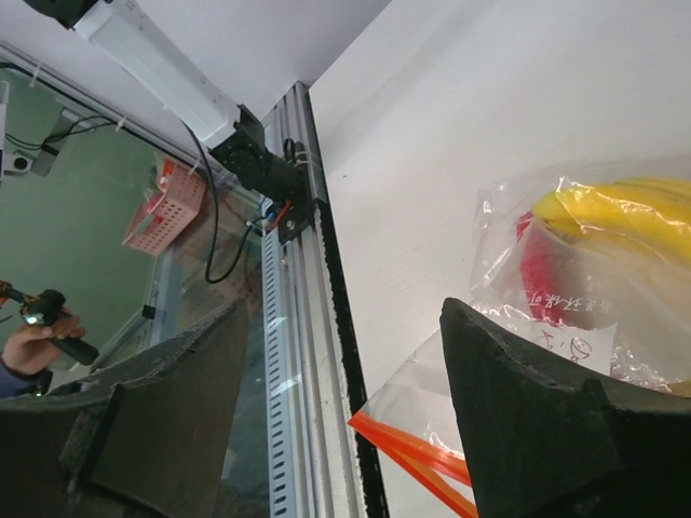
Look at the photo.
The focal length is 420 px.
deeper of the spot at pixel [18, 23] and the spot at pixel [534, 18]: the spot at pixel [18, 23]
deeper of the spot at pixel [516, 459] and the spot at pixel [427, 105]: the spot at pixel [427, 105]
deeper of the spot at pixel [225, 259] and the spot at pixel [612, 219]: the spot at pixel [225, 259]
